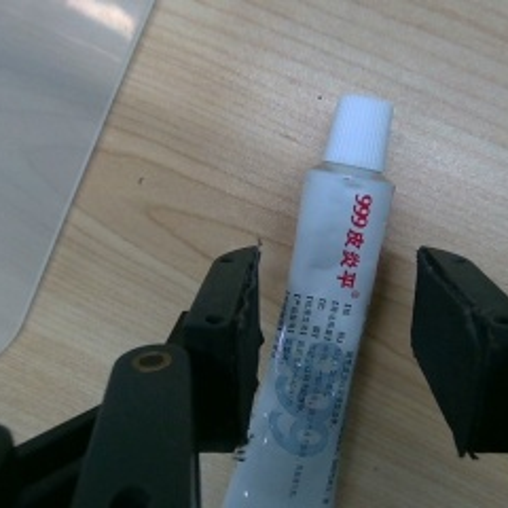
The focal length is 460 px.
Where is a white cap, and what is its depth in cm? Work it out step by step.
Location: (360, 123)
Edges: (353, 164), (366, 98)
Size in pixels = sqrt((366 - 353)^2 + (164 - 98)^2) = 67 px
Actual size: about 1.6 cm
Depth = focal length * actual size / size in pixels = 460 * 1.6 / 67 = 11.0 cm
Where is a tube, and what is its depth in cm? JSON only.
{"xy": [286, 470], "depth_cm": 11.4}
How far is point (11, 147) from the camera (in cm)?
13.1
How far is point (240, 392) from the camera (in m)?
0.07
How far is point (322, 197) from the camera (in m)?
0.11
